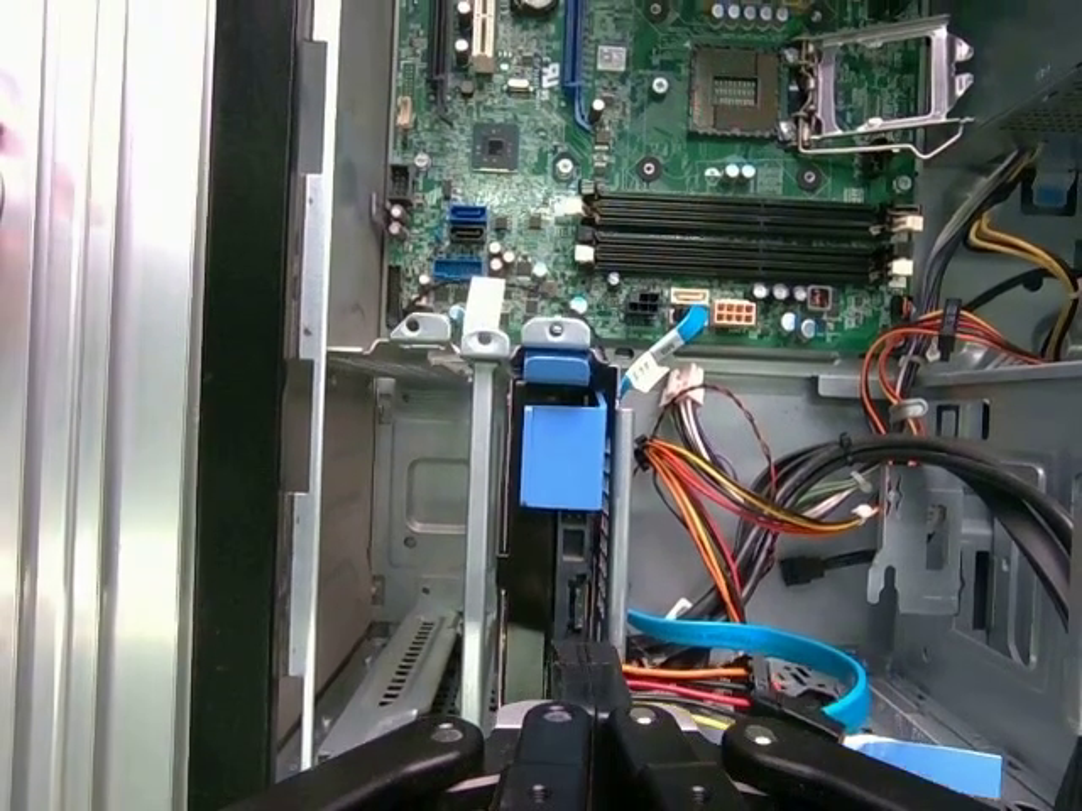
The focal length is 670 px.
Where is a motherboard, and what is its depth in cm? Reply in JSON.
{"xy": [595, 152], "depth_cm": 31.1}
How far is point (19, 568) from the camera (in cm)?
33.0
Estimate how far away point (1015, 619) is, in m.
0.293
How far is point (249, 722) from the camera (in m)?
0.155
